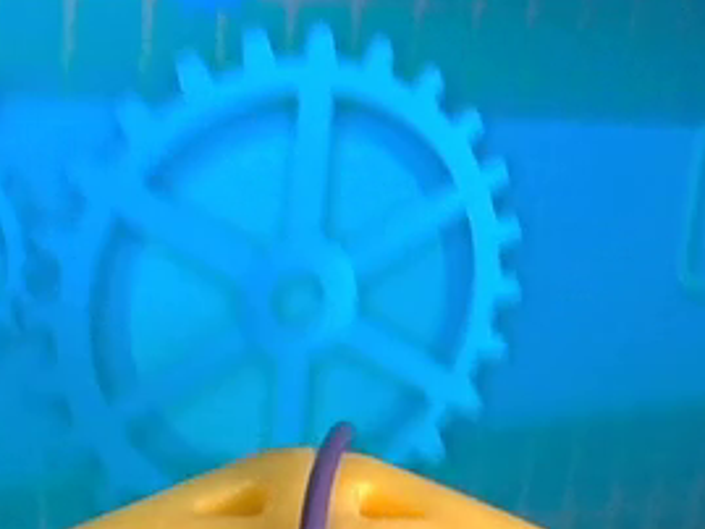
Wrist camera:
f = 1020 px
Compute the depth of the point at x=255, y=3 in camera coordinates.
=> 19.5 inches
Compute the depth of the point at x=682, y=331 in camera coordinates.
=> 27.4 inches
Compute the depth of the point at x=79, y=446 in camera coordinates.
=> 20.5 inches
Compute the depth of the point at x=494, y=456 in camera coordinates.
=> 25.5 inches
